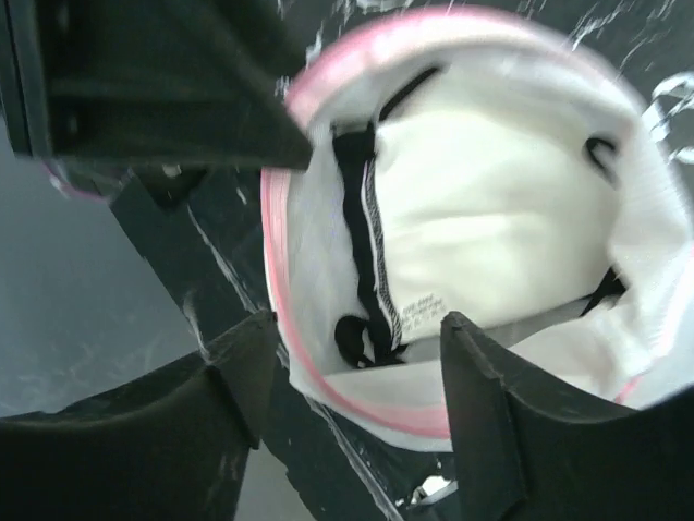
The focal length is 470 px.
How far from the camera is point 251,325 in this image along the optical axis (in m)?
0.130

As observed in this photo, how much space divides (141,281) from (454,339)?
1.132 ft

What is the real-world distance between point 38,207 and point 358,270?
14.55 inches

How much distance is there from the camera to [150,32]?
134mm

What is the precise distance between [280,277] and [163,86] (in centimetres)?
7.6

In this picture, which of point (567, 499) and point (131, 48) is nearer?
point (567, 499)

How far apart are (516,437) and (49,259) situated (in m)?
0.490

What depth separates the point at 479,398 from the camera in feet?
0.274

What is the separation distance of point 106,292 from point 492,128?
1.162 feet

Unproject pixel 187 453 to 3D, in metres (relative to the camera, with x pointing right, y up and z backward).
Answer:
(-0.025, -0.030, -0.075)

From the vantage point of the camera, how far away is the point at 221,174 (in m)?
0.369

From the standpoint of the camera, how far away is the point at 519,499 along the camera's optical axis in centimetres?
6.2

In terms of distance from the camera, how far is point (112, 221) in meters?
0.415

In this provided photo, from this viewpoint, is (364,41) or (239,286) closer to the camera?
(364,41)

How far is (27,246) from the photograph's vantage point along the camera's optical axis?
468mm

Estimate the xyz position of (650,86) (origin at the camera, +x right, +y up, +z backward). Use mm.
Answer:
(162, 93, -239)

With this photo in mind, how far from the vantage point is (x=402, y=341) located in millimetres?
252

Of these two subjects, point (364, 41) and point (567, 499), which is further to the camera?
point (364, 41)

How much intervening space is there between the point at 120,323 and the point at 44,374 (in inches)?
4.37

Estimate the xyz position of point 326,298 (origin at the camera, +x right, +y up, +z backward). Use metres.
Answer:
(-0.009, -0.017, -0.221)

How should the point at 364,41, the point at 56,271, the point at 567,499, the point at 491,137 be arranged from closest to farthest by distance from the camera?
the point at 567,499 < the point at 364,41 < the point at 491,137 < the point at 56,271

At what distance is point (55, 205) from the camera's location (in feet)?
1.479

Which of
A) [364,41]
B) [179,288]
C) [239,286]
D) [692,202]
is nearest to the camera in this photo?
[364,41]
